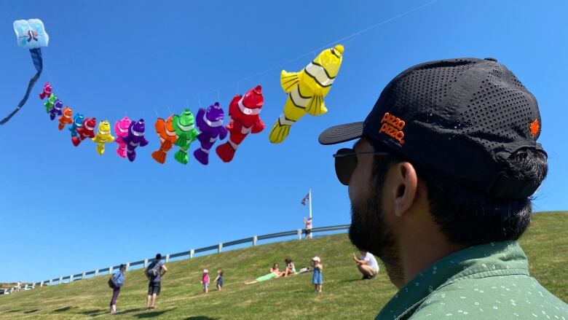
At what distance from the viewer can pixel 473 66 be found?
119cm

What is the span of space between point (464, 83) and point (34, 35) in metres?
15.5

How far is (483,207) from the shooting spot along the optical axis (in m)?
1.09

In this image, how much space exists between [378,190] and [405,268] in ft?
0.80

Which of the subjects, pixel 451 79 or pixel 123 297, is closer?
pixel 451 79

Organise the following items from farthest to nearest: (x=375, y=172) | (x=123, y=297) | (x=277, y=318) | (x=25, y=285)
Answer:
(x=25, y=285) > (x=123, y=297) > (x=277, y=318) > (x=375, y=172)

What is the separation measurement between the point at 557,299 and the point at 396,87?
0.71 meters

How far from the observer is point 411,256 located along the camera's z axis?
3.87 feet

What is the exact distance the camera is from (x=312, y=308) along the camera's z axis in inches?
366

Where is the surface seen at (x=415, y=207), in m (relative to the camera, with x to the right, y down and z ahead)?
(0.38, 0.14, 1.17)

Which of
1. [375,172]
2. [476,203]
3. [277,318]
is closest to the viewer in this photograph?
[476,203]

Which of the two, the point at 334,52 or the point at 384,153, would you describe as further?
the point at 334,52

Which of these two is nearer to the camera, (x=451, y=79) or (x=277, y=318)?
(x=451, y=79)

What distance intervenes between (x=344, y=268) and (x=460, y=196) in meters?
16.2

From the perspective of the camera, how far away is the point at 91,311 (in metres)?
14.8

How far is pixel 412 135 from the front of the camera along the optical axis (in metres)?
1.16

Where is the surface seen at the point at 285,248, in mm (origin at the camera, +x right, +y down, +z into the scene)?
(69, 5542, 25547)

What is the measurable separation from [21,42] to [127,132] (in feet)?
14.8

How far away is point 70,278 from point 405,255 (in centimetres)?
4391

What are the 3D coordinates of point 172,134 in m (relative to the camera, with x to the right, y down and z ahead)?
(-3.26, -0.75, 11.91)

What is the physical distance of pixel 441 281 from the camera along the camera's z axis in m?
0.99

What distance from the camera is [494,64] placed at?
1228 mm

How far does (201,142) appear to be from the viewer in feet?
35.9
